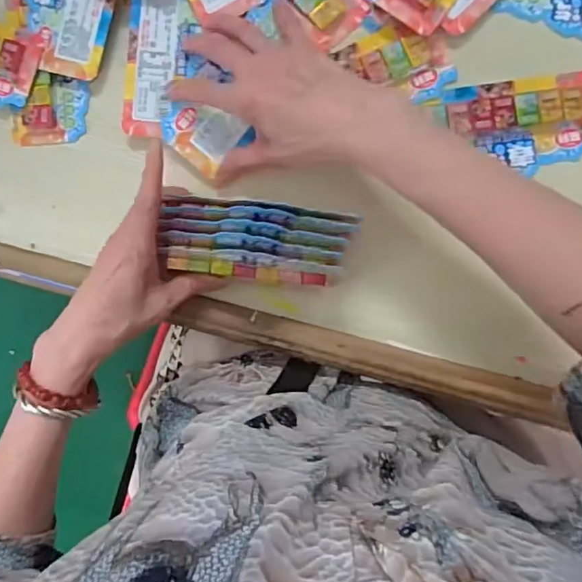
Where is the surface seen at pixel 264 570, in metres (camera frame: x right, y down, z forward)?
(-0.013, 0.101, 0.212)

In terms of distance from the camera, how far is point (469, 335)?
0.467 m

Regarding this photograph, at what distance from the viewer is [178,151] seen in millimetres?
403

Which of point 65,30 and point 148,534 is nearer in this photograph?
point 148,534

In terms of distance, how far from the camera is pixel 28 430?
0.339 metres

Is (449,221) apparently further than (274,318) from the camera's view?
No

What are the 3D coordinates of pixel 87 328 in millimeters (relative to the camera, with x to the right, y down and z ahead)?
(-141, 26, 349)

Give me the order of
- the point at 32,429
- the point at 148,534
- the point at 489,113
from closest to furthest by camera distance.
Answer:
the point at 148,534 < the point at 32,429 < the point at 489,113

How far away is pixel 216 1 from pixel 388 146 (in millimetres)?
190

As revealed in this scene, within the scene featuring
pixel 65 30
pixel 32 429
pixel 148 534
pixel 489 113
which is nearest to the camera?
pixel 148 534

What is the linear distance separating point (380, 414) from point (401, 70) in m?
0.263

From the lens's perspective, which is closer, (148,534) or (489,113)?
(148,534)

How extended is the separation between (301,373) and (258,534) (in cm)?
22.9

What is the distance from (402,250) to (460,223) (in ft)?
0.368

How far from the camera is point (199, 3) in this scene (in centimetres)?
39.1

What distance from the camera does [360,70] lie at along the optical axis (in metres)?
0.419

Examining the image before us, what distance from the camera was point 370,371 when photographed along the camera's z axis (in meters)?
0.438

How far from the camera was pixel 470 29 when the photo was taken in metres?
0.424

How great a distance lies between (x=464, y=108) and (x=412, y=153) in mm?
124

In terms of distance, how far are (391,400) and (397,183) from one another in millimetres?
180

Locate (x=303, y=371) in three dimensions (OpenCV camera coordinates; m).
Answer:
(0.005, 0.063, 0.456)

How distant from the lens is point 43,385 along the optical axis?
1.124 ft

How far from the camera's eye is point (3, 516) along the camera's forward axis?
13.06 inches
